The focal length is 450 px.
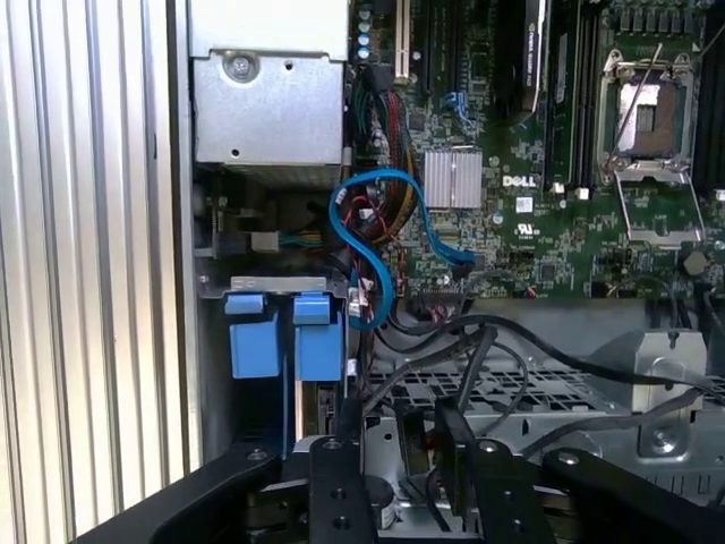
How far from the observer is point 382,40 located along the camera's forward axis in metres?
0.326

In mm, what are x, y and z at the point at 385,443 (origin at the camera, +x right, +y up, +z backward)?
(15, -104, -281)

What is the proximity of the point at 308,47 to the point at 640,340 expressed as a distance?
0.878 feet

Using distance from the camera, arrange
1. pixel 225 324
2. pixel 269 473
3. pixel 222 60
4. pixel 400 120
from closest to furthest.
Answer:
pixel 269 473 → pixel 222 60 → pixel 225 324 → pixel 400 120

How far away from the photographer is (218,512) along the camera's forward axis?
0.092 m

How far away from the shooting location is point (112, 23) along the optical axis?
0.326 metres

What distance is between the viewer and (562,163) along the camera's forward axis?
1.084ft

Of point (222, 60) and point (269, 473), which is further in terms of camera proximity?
point (222, 60)

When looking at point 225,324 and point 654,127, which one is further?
point 654,127

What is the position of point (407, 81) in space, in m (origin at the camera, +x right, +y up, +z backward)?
(0.033, 0.144, -0.327)

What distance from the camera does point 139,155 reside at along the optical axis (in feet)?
1.104

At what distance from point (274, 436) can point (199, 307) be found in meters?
0.130

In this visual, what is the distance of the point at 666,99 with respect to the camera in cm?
35.2

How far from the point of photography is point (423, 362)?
352 mm

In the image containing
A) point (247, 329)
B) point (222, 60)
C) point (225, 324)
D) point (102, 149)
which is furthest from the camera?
point (102, 149)

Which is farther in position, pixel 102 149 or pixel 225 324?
pixel 102 149

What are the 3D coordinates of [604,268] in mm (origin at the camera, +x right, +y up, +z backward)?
(200, 8, -367)

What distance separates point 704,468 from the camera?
11.80 inches

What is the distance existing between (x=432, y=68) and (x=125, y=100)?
0.230 meters

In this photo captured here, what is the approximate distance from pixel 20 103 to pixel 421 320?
0.340 metres

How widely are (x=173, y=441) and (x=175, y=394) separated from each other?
39 mm

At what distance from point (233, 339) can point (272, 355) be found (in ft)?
0.063

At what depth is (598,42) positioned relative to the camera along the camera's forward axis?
0.338 m
